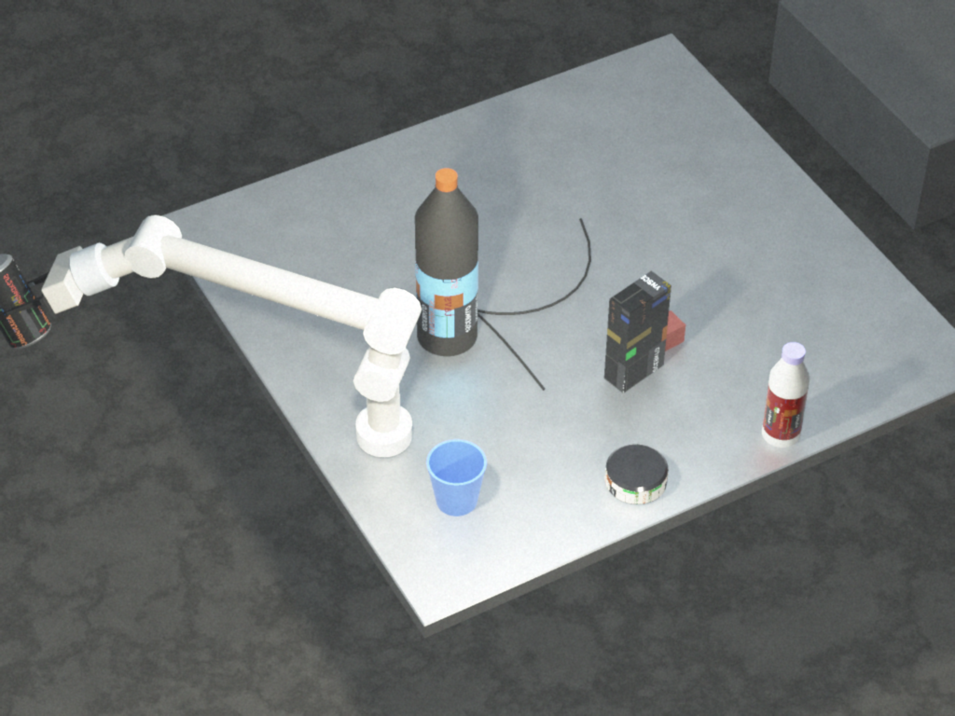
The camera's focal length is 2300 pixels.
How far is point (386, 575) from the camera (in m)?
3.06
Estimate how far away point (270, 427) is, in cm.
410.8
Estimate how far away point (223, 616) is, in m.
3.82
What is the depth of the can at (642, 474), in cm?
307.9
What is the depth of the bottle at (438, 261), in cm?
322.7
